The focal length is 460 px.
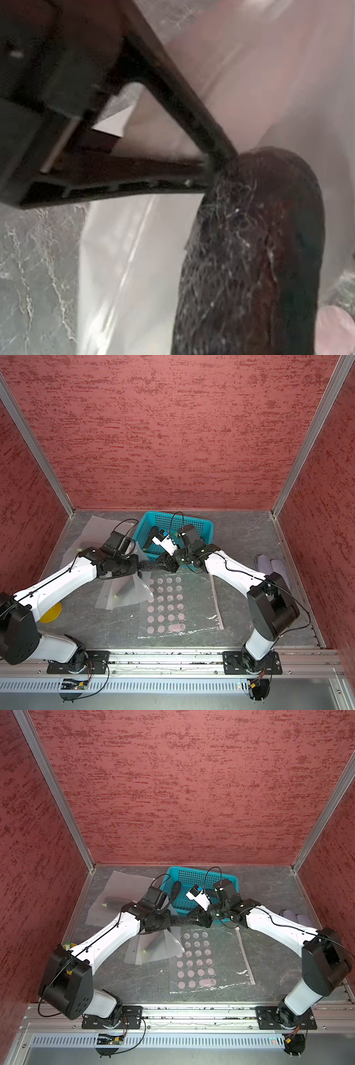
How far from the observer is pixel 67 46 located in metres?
0.10

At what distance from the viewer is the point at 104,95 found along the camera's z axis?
13.5 cm

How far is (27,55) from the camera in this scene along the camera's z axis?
9.6cm

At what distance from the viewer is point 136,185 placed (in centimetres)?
16.6

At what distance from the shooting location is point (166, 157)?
173mm

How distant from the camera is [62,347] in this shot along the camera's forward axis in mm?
334

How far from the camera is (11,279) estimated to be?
0.38 metres

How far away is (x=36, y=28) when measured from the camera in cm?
9.3
